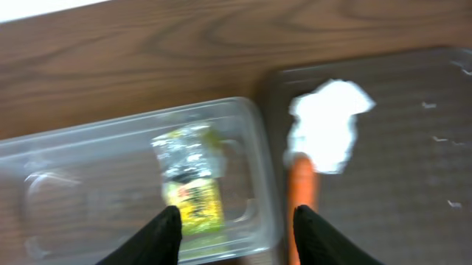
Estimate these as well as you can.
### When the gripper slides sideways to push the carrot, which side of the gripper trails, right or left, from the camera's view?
Left.

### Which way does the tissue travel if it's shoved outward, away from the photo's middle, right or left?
Right.

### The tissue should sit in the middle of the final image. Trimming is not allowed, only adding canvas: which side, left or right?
Right.

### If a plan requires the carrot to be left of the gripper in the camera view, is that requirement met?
No.

